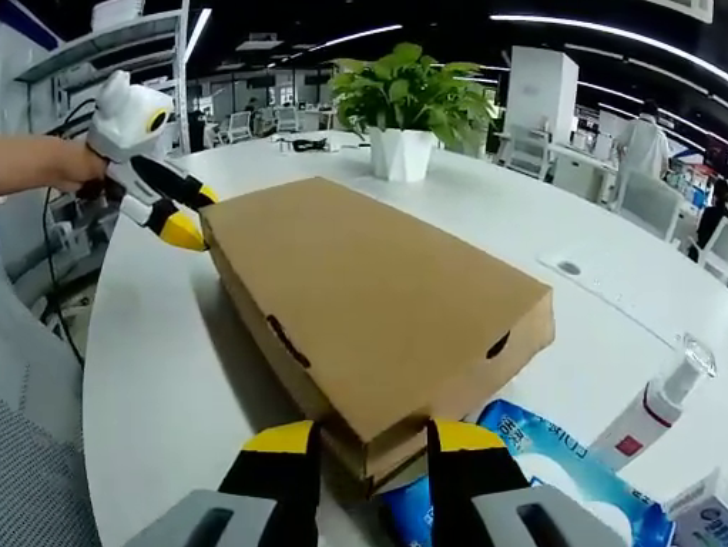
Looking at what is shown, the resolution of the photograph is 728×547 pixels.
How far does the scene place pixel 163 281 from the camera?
33.1 centimetres

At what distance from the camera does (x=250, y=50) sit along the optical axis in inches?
199.75

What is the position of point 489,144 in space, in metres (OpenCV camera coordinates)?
(2.290, -2.427, 4.875)

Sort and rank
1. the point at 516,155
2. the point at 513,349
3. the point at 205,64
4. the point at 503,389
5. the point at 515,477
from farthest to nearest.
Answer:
1. the point at 205,64
2. the point at 516,155
3. the point at 503,389
4. the point at 513,349
5. the point at 515,477

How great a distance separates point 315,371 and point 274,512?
64 mm

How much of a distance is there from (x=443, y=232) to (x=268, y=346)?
145mm

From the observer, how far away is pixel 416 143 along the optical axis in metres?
0.631

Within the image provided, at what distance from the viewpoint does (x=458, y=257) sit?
18.7 centimetres

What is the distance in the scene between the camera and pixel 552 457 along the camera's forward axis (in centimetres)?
12.3

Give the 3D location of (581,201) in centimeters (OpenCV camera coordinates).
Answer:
(65.5, -23.0, 71.8)

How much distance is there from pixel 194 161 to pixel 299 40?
20.123 ft

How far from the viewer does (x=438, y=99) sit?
56.6 centimetres

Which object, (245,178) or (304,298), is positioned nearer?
(304,298)

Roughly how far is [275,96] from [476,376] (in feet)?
24.801

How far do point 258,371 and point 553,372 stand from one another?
256 mm

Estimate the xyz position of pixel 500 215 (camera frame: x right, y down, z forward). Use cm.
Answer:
(26.2, -11.5, 53.2)

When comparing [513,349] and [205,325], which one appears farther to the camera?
[205,325]

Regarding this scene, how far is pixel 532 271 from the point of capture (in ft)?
1.192

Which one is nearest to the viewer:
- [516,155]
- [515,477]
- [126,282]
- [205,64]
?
[515,477]

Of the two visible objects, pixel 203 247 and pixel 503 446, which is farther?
pixel 203 247

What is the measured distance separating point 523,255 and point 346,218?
295 millimetres

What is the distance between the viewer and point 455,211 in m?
0.532

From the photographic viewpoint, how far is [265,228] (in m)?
0.228
